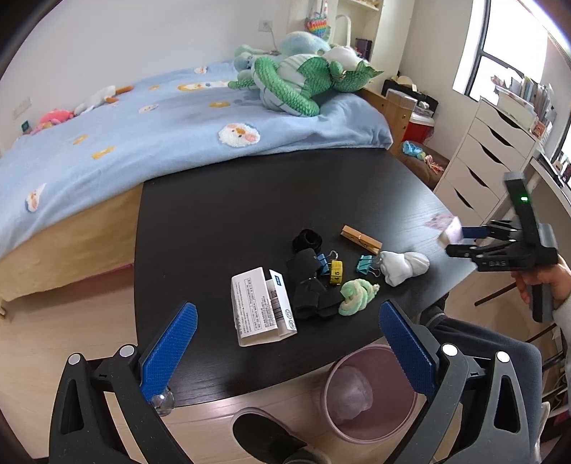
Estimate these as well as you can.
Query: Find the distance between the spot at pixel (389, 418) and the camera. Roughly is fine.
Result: 12 inches
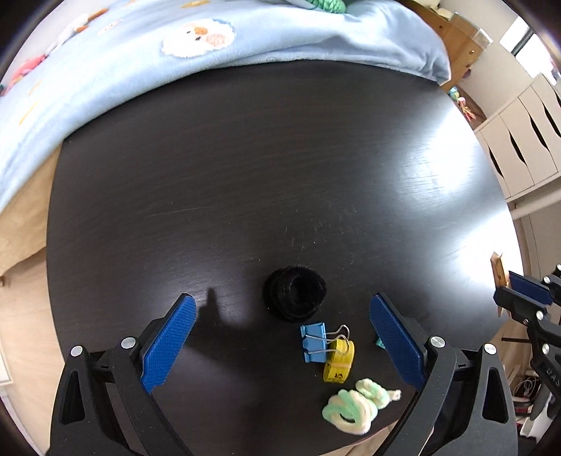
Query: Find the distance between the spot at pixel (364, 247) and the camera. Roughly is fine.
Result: 6 inches
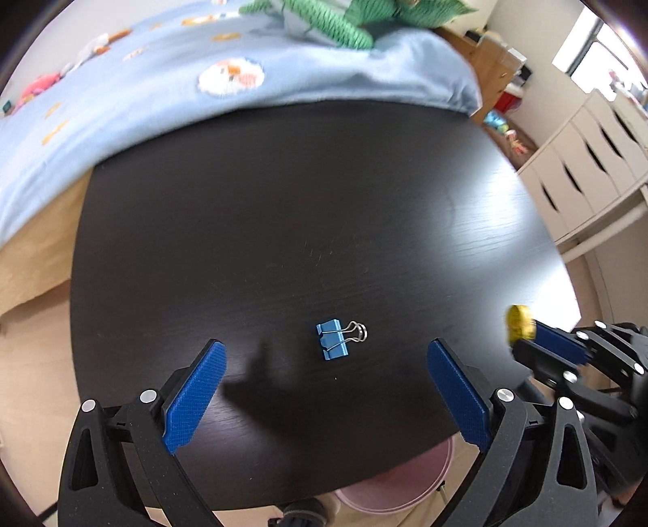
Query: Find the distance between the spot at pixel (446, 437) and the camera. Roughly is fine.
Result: 6 inches
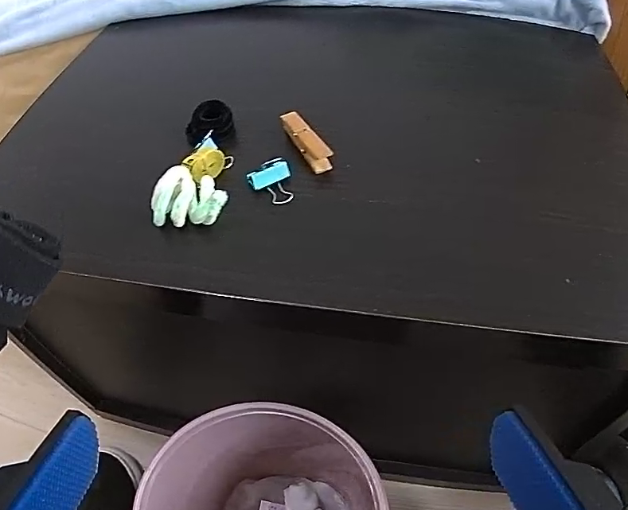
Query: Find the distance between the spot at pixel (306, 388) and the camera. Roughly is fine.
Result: 15 inches
